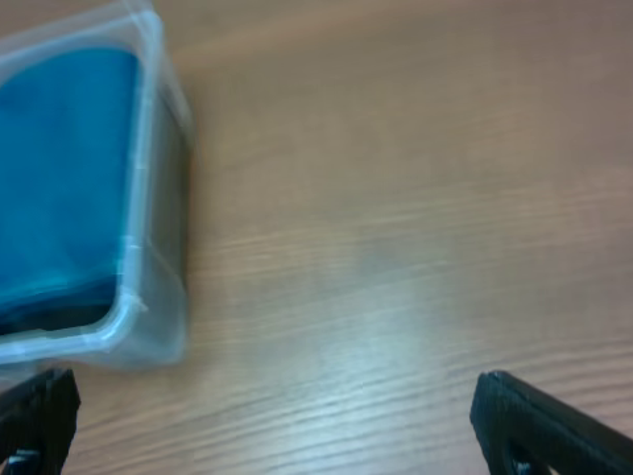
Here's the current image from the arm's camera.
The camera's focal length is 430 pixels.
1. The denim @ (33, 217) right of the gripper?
No.
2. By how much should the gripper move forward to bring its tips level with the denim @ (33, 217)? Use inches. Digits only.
11.5
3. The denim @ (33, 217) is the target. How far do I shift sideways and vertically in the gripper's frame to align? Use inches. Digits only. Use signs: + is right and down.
-8.9, 3.0
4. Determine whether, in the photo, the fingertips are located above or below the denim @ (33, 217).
Below.
